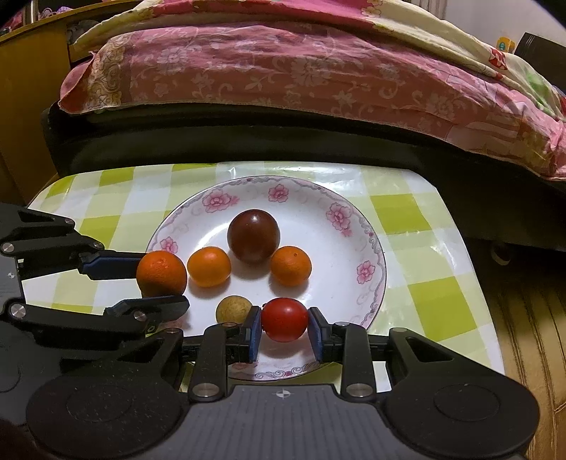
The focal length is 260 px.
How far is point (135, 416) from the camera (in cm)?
3.9
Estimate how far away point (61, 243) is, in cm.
10.3
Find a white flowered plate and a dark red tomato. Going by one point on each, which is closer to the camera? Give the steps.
White flowered plate: pixel (315, 219), depth ≈ 23.7 cm
Dark red tomato: pixel (283, 317), depth ≈ 13.8 cm
Comparison: 13.8 < 23.7
Closer: dark red tomato
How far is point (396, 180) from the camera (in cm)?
28.9
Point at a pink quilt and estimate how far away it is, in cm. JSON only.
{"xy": [309, 67], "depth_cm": 23.5}
